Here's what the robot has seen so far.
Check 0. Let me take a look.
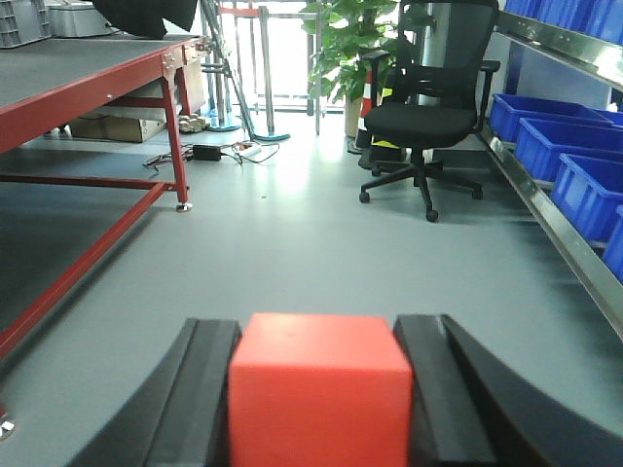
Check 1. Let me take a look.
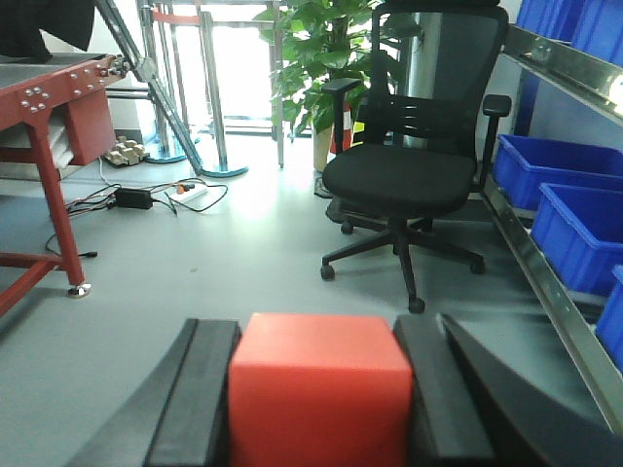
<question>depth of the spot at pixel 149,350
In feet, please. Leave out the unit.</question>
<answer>5.0</answer>
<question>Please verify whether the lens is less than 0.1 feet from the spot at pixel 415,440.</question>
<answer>no</answer>
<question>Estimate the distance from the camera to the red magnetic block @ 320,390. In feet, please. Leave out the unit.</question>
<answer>0.3</answer>
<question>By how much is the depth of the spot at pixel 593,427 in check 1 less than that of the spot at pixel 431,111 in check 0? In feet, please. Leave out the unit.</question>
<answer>8.2</answer>
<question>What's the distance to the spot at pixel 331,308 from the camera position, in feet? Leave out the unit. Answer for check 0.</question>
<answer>5.7</answer>
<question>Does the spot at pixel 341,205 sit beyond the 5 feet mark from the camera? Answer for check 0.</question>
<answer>yes</answer>
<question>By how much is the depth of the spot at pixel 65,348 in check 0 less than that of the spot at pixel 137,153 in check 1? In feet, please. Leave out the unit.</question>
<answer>5.0</answer>
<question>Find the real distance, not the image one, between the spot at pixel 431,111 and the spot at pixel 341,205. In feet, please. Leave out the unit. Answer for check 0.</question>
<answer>2.2</answer>
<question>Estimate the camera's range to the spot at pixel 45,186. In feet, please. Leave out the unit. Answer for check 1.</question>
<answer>5.2</answer>
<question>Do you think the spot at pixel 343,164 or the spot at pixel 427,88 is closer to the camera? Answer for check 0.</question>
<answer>spot at pixel 427,88</answer>
